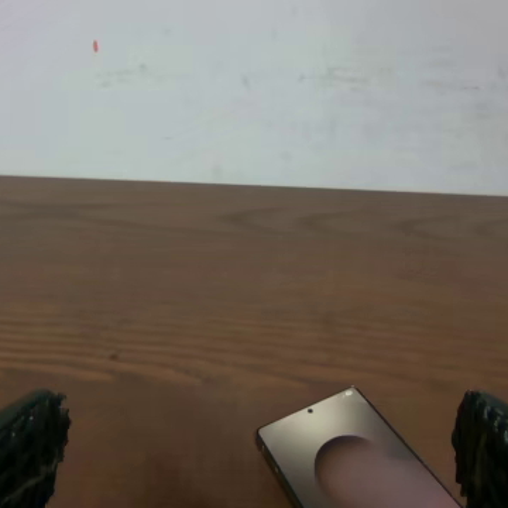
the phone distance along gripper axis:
114mm
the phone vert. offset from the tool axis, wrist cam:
155mm down
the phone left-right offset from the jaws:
46mm to the right
